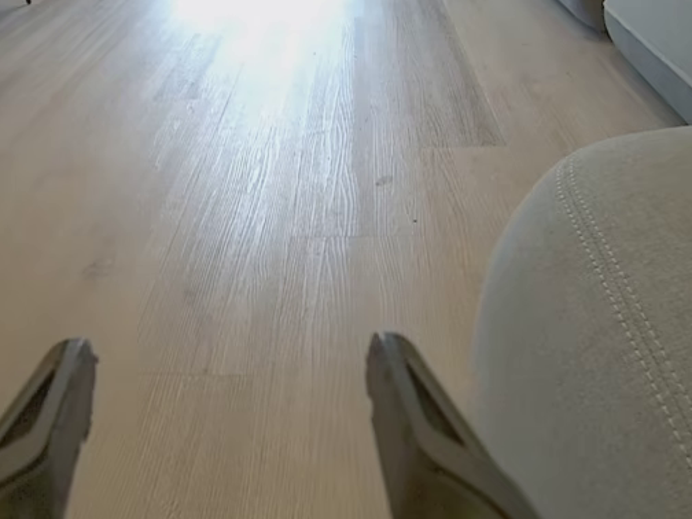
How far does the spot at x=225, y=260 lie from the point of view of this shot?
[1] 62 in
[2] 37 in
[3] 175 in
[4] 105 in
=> [2]
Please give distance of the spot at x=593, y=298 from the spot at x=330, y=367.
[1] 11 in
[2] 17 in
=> [2]
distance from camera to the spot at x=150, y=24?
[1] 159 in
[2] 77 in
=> [2]
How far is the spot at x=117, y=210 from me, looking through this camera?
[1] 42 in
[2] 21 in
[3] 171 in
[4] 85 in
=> [1]
